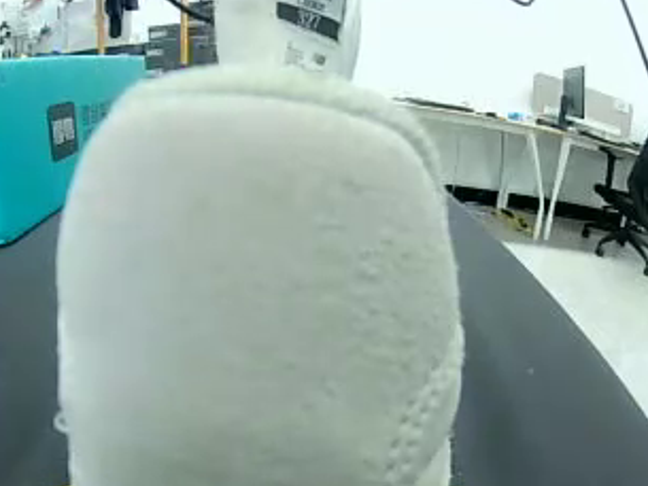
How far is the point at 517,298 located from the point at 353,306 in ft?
0.841

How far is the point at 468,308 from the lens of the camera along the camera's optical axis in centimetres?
25.3

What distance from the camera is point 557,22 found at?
9.213 ft

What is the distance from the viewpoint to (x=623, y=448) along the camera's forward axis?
0.491 feet

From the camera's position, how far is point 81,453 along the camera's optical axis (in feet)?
0.168

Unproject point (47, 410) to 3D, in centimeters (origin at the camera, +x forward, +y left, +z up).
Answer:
(14.5, 11.1, -6.4)

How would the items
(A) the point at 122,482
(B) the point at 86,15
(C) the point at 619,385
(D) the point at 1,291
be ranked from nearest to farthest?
(A) the point at 122,482 < (C) the point at 619,385 < (D) the point at 1,291 < (B) the point at 86,15

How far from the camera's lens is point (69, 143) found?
401 millimetres

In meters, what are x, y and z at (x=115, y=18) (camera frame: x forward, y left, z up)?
(2.166, 1.121, 1.372)

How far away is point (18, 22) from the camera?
8.472 ft

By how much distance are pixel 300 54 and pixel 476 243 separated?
24.5 cm

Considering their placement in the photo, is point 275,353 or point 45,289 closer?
point 275,353

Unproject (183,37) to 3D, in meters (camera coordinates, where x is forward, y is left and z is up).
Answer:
(2.289, 0.742, 1.215)

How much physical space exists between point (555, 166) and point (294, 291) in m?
3.464

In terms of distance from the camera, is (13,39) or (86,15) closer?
(86,15)

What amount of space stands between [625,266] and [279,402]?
3244 mm

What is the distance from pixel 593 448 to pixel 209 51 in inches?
109.35

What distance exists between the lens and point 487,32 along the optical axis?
9.303ft

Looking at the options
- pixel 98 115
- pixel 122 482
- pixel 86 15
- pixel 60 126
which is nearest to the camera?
pixel 122 482

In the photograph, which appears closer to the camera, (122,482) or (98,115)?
(122,482)

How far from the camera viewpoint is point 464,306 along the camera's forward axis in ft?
0.837

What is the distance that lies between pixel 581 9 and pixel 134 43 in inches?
128.27

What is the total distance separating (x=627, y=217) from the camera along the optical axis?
260.6cm
